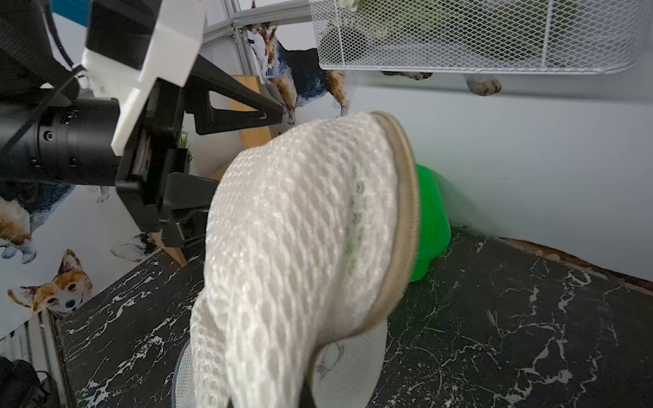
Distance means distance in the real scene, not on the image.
Point [565, 168] lies at a distance from point [577, 282] of about 16.7cm.
The camera sees point [644, 205] at a depth of 52.8cm.
The estimated depth of point [565, 168] from the camera is 55.8cm.
In the comparison between point [625, 273] and point [146, 283], the closer to the camera is point [625, 273].
From point [644, 205] to point [625, 273] it is 12.0cm.
From the viewpoint of this photo, point [467, 106] is 59.5cm away.
